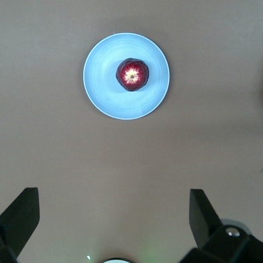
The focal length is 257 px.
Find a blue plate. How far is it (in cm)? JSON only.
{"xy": [104, 88], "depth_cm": 61.5}
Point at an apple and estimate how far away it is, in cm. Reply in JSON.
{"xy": [132, 73], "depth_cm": 52.8}
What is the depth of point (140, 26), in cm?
59.1
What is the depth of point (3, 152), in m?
0.66
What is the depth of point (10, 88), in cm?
62.7
